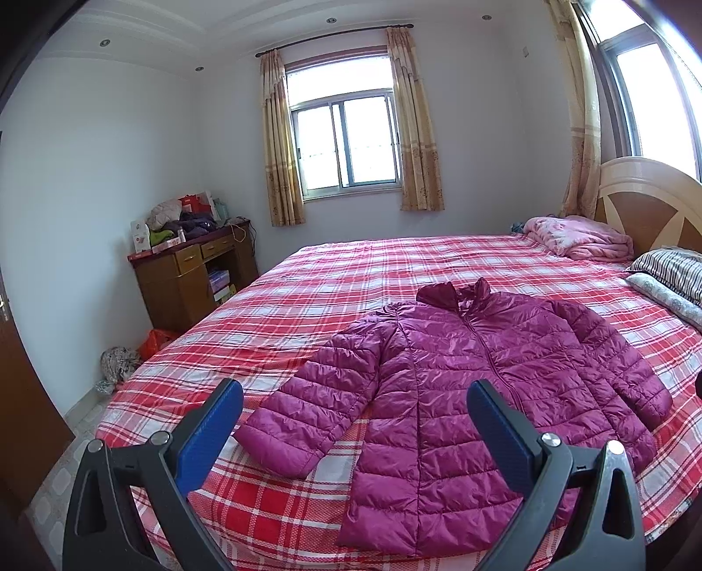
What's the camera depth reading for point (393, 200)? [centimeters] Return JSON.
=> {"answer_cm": 226}
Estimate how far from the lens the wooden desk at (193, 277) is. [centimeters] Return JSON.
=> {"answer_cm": 173}
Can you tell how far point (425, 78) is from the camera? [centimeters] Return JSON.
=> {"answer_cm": 175}
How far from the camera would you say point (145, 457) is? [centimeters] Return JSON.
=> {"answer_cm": 5}
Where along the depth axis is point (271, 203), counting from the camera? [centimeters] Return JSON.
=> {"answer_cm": 234}
